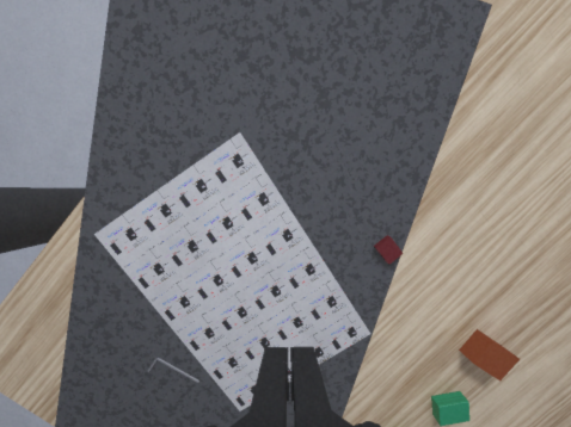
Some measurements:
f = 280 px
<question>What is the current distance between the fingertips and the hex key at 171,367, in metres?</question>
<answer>roughly 0.310 m</answer>
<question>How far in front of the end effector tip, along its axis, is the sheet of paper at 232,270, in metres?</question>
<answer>roughly 0.225 m</answer>
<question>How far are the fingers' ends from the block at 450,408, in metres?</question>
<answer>roughly 0.368 m</answer>
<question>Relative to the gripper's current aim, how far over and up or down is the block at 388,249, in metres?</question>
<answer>right by 0.121 m and up by 0.007 m</answer>
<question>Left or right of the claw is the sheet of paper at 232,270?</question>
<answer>left</answer>
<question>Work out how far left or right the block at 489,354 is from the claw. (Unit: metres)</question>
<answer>right by 0.250 m</answer>
